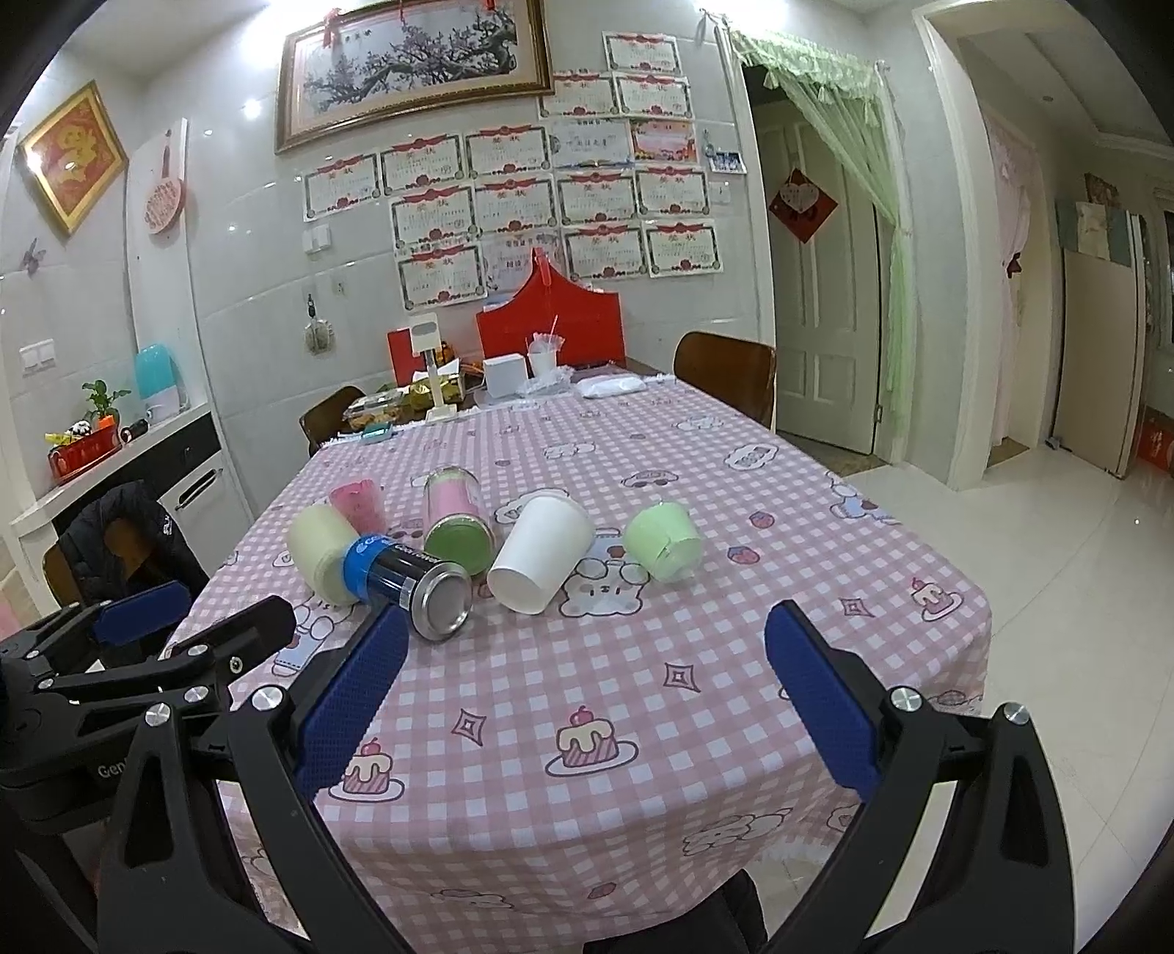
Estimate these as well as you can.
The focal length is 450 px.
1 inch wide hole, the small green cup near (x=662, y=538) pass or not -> no
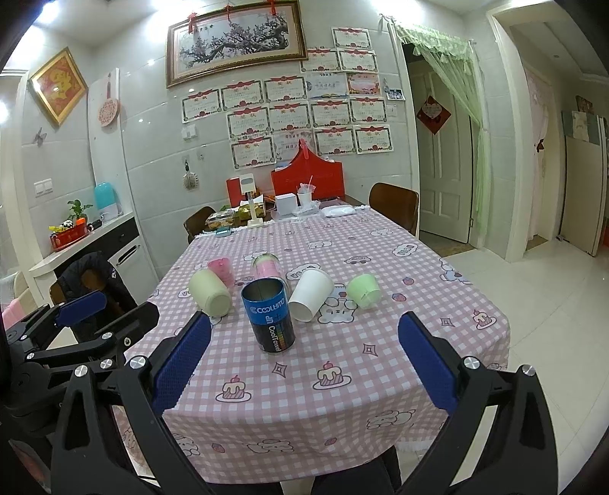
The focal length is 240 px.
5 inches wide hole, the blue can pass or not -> yes
